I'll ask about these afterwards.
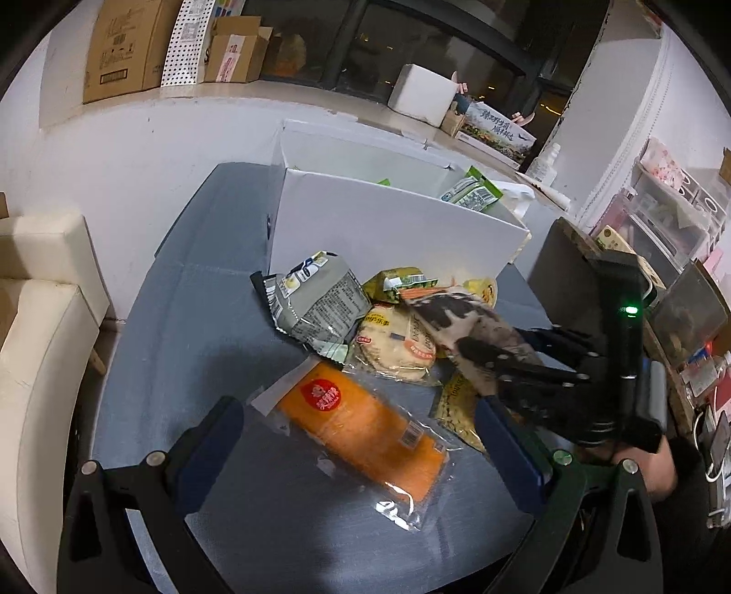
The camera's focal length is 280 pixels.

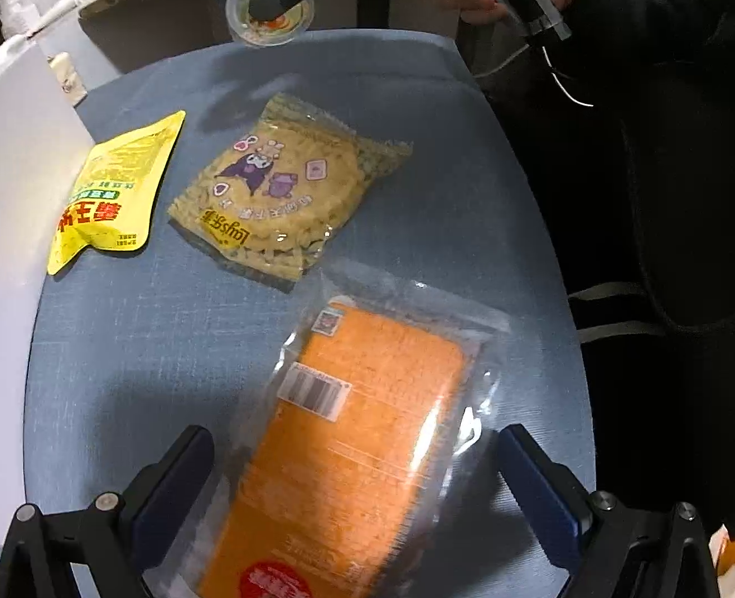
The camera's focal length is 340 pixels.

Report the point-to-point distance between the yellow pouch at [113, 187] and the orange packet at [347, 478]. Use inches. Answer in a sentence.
The distance separating the yellow pouch at [113, 187] and the orange packet at [347, 478] is roughly 7.7 in.
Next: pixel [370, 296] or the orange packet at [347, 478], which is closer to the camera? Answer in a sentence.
Comparing pixel [370, 296] and the orange packet at [347, 478], the smaller distance from the camera belongs to the orange packet at [347, 478].
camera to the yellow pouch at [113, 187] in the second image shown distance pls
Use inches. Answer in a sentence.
Relative to the camera, the yellow pouch at [113, 187] in the second image shown sits at a depth of 6.0 in.
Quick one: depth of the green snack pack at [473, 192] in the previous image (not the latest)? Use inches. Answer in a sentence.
The green snack pack at [473, 192] in the previous image (not the latest) has a depth from the camera of 13.8 in.
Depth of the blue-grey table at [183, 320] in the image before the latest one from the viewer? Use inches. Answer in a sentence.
Looking through the camera, the blue-grey table at [183, 320] in the image before the latest one is about 8.2 in away.
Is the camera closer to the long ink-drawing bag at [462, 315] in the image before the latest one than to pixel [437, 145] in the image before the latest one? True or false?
true
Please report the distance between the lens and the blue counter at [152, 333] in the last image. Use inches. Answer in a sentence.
The blue counter at [152, 333] in the last image sits 5.2 in from the camera.
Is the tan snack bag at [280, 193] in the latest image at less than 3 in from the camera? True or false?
false
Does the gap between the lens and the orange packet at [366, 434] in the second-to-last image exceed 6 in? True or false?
true
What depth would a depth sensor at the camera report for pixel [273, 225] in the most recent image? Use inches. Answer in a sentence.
Relative to the camera, pixel [273, 225] in the most recent image sits at a depth of 5.4 in.
